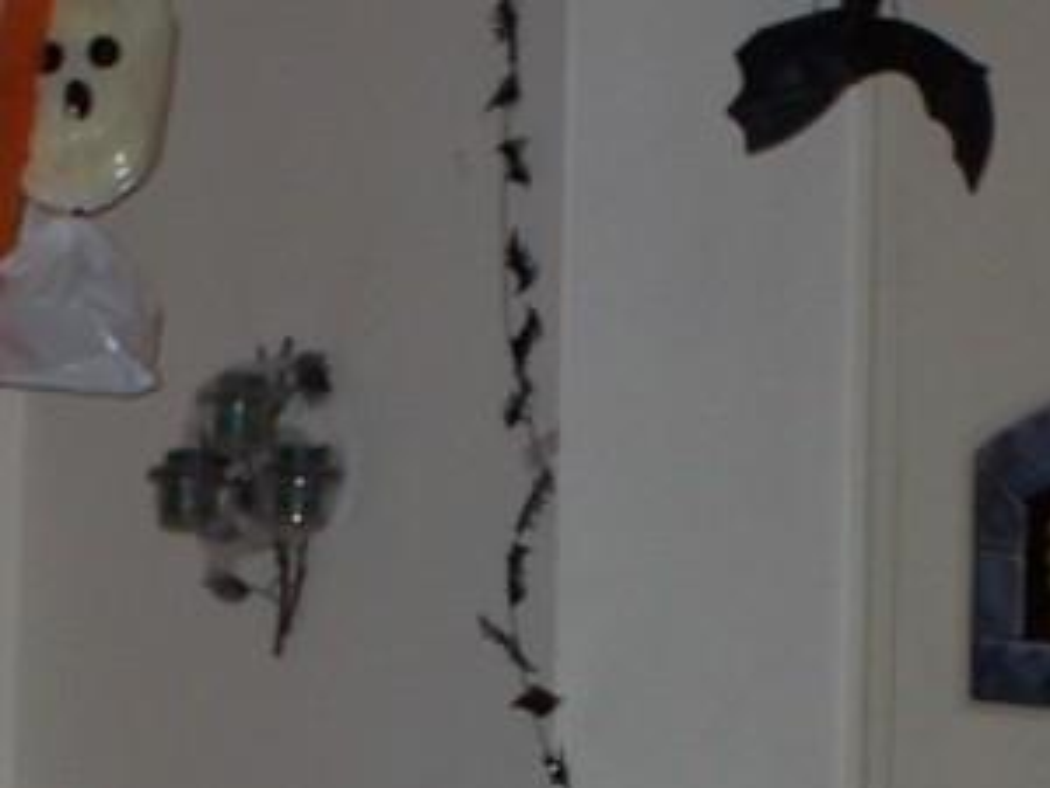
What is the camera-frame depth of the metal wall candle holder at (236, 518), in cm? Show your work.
Edge pixels: (293, 342), (207, 591)
Actual size across the view ≈ 19.3 cm
Size in the image = √((293 - 207)² + (591 - 342)²) = 263 px
Focal length ≈ 7200 px
Depth = focal length × actual size / size in the image = 7200 × 19.3 / 263 = 528.4 cm
